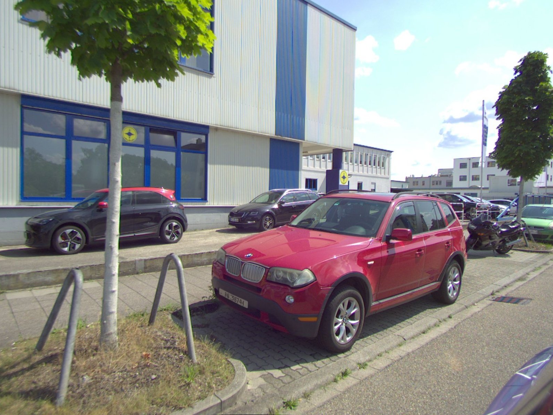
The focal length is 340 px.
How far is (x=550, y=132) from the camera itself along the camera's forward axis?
1187cm

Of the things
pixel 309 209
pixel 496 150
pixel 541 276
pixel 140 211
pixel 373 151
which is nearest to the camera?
pixel 309 209

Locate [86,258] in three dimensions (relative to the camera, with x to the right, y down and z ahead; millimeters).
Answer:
(-4218, 1088, 7326)

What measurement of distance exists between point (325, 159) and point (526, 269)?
32.0 meters

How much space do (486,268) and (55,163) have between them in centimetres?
1182

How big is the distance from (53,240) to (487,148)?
77.4 feet

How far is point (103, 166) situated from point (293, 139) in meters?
8.95

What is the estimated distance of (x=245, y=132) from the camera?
14.6 m

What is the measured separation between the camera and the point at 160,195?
9811 millimetres

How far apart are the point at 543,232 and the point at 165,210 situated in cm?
1346

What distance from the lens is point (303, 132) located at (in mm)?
16626

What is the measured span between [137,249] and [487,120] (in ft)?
71.3

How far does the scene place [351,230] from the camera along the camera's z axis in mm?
4256

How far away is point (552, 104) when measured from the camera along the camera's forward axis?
11.5m

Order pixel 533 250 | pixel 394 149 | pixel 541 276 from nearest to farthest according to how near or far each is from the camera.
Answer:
pixel 541 276 < pixel 533 250 < pixel 394 149

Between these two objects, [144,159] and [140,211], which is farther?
[144,159]

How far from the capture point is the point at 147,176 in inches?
462

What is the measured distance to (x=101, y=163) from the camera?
10711mm

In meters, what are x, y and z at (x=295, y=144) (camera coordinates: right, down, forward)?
(0.91, -2.96, 16.78)

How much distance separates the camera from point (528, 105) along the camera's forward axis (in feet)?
38.3

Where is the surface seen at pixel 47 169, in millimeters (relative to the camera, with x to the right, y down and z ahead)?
(-6767, -1086, 9668)

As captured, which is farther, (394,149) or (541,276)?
(394,149)

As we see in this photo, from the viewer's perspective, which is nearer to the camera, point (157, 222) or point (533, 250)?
point (157, 222)
